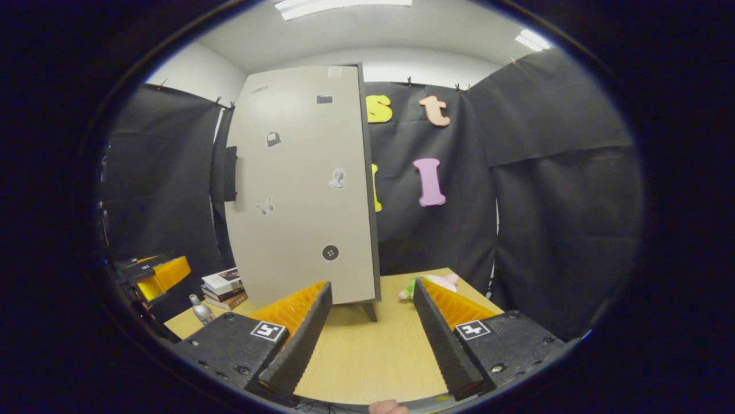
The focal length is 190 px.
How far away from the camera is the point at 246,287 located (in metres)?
0.393

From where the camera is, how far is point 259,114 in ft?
1.223

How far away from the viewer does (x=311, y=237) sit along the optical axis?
41.1cm

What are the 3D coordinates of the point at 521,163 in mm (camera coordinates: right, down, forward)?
(768, -274, 670)

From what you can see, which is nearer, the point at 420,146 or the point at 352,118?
the point at 352,118

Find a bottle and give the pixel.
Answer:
(201, 310)

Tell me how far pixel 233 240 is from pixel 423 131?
3.476 feet

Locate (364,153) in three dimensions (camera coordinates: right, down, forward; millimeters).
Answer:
(-12, -155, 424)

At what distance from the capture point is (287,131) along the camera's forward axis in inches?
15.26

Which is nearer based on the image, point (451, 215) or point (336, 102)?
point (336, 102)

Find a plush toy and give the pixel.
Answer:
[445,282]

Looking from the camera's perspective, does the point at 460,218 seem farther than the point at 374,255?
Yes

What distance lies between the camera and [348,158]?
1.367ft

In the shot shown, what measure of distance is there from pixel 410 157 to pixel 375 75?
802 mm

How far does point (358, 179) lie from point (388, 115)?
780 mm

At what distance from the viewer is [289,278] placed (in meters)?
0.406

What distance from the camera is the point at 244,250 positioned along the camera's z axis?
39.1cm

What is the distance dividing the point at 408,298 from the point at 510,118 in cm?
111.4

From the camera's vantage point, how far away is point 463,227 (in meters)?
0.966
